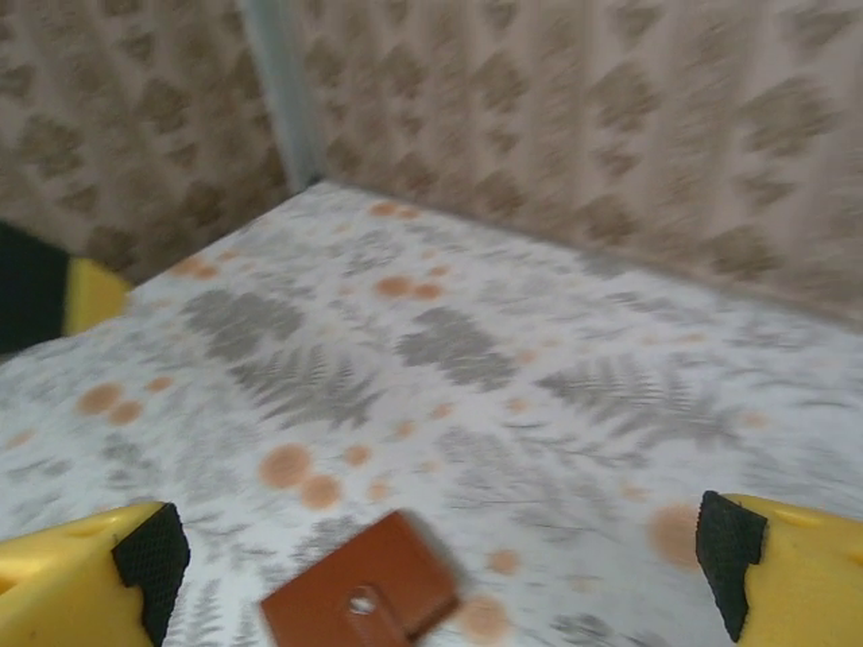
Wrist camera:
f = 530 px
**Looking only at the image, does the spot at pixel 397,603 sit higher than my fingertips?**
no

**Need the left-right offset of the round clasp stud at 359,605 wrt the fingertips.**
1.8 in to the left

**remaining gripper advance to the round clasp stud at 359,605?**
5.5 in

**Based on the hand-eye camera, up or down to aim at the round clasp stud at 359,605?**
down

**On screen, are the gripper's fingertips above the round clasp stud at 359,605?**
yes

